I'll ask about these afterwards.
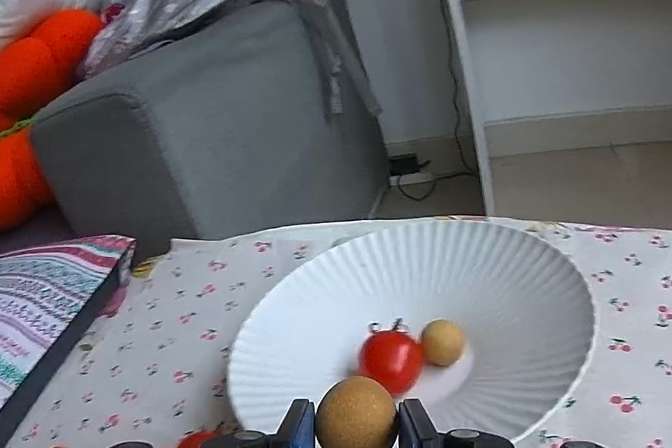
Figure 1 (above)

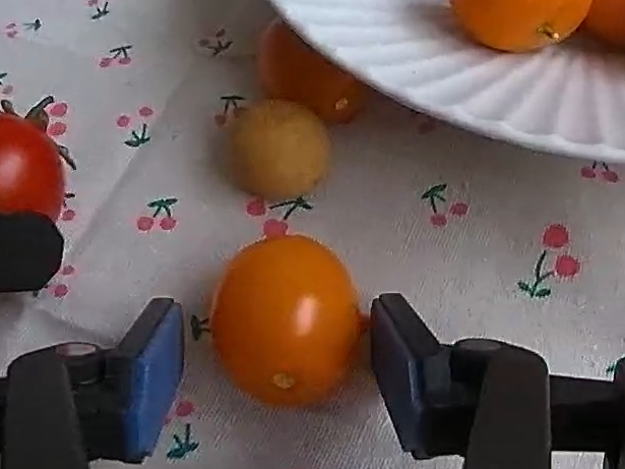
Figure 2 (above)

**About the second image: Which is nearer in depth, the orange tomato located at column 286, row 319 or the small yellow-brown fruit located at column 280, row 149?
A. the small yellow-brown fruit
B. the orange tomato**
B

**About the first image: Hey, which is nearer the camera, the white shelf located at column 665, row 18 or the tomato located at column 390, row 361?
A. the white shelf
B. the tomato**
B

